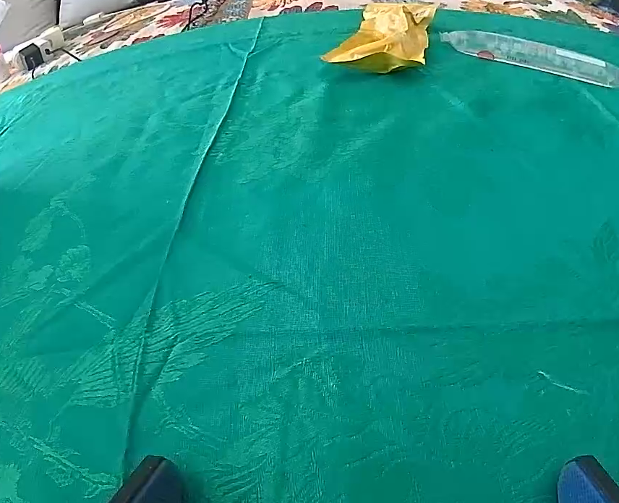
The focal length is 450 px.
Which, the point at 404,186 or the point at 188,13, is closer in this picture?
the point at 404,186

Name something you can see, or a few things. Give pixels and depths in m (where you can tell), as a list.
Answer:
- yellow snack packet (383,37): 0.263 m
- green cloth (361,269): 0.148 m
- clear wrapped roll (535,56)

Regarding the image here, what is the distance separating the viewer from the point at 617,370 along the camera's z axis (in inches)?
4.30

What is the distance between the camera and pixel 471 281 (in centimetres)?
14.0

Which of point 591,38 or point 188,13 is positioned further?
point 188,13

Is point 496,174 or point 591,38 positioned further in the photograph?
point 591,38

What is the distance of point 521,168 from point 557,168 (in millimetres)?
20

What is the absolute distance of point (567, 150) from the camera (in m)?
0.195

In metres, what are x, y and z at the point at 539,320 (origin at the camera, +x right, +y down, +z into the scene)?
(0.072, 0.020, 0.126)

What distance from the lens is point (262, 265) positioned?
15.5cm

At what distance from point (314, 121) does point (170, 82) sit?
5.36 inches

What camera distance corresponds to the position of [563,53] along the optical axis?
0.264 m

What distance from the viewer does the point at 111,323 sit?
14.5 cm

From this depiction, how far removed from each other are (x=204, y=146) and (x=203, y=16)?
0.643 m

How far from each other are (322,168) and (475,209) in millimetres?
67

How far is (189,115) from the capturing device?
0.816 feet

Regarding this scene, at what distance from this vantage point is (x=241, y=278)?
0.152m

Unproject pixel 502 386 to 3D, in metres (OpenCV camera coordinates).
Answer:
(0.054, 0.037, 0.112)
